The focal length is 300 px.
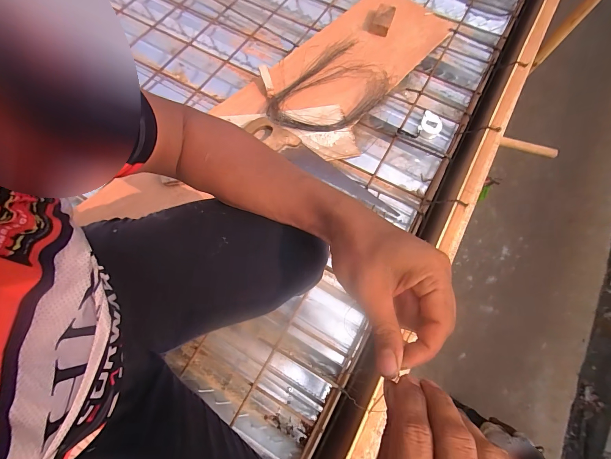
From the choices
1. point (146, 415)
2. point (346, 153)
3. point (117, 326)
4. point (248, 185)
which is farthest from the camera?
point (346, 153)

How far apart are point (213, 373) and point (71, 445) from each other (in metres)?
0.378

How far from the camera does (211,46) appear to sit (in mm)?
1105

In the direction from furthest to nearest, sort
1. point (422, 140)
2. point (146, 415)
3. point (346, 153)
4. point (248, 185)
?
point (422, 140)
point (346, 153)
point (146, 415)
point (248, 185)

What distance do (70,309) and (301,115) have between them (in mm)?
747

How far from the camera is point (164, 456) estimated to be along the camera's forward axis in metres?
0.387

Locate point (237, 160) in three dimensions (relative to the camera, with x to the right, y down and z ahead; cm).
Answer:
(-7.2, -7.3, 32.3)

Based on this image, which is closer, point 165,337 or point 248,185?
point 248,185

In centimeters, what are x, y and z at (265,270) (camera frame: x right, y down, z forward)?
(-4.6, 4.7, 34.5)

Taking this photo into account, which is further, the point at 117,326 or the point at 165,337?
the point at 165,337

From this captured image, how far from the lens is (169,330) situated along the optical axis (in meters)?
0.416

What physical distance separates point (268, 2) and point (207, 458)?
149.7cm

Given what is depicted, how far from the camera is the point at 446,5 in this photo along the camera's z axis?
1212mm

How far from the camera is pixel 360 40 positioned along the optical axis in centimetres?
102.9

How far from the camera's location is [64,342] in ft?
0.838

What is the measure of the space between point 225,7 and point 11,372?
4.235 ft

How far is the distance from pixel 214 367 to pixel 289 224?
1.811 feet

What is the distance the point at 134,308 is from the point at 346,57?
0.964m

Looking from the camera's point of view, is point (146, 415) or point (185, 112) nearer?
point (185, 112)

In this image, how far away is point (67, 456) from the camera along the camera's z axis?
0.349m

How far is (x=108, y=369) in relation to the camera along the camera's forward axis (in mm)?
359

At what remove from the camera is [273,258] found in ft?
1.118

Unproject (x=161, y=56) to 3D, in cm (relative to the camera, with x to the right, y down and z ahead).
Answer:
(-51.4, -61.9, 108.6)
